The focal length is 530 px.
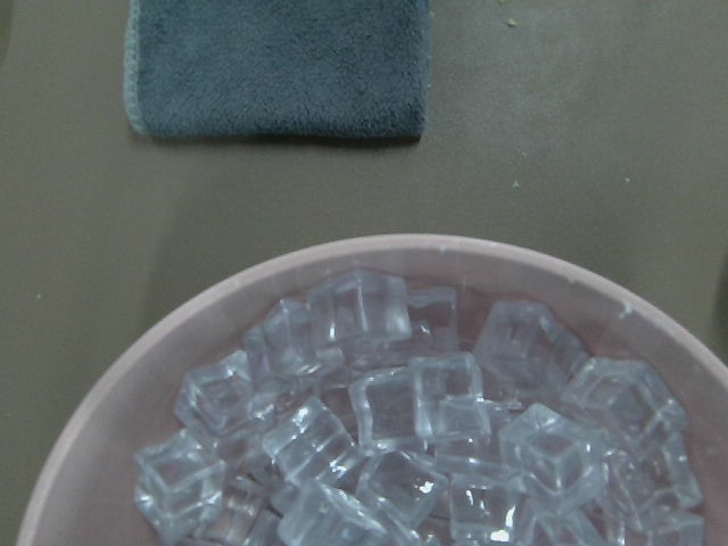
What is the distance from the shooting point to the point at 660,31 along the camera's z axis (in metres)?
0.223

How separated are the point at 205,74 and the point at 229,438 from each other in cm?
14.4

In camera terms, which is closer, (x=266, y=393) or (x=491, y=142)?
(x=266, y=393)

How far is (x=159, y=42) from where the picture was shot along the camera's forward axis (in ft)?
0.712

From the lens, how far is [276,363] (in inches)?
6.55

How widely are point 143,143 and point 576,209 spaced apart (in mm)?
188

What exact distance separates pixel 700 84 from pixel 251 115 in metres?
0.189

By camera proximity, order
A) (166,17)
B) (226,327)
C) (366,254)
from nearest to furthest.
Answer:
(366,254) → (226,327) → (166,17)

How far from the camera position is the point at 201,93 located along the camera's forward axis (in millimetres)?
215

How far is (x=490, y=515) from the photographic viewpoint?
17.2cm

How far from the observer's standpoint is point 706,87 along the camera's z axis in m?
0.222

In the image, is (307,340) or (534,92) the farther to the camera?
(534,92)

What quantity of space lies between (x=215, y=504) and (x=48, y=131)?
173 millimetres

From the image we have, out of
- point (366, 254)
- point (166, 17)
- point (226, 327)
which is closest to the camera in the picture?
point (366, 254)

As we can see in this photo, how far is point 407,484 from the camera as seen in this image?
0.177 metres

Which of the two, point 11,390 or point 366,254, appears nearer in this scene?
point 366,254

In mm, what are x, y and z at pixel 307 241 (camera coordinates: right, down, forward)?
(-25, -13, 226)

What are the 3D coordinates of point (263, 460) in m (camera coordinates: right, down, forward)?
(-0.034, 0.064, 0.177)

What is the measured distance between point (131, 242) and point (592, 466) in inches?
7.75

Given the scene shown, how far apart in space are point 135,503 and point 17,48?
7.85 inches

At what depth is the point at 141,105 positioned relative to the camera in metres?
0.214

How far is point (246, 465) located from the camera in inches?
6.91

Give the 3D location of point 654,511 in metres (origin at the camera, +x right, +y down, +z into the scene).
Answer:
(0.085, 0.070, 0.154)
